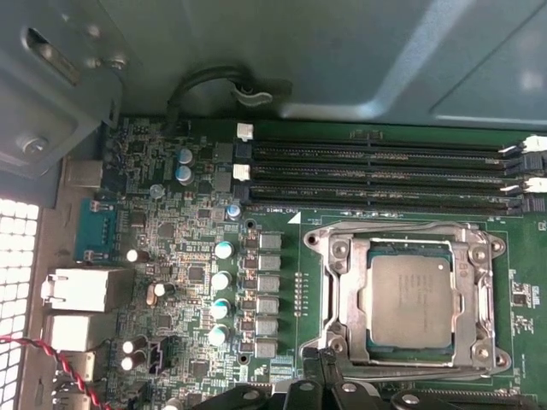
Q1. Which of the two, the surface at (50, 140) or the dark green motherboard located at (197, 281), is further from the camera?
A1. dark green motherboard located at (197, 281)

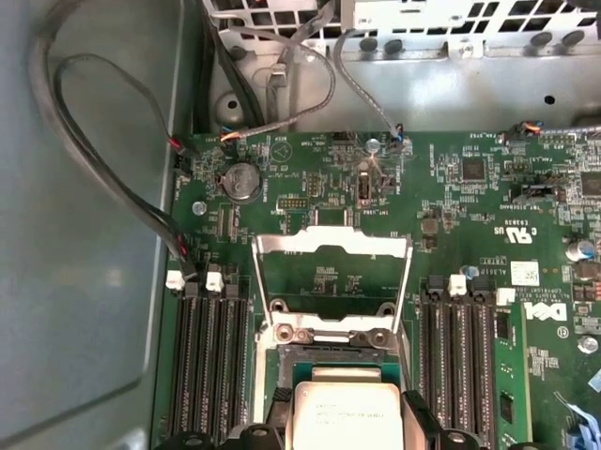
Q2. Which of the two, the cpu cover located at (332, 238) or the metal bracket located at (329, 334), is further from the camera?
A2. metal bracket

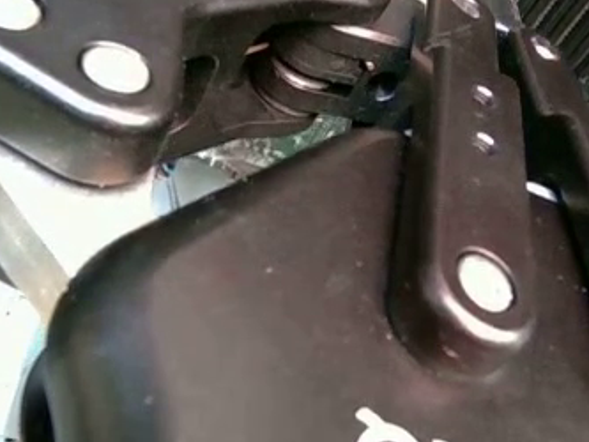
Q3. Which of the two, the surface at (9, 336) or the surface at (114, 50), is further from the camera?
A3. surface at (9, 336)

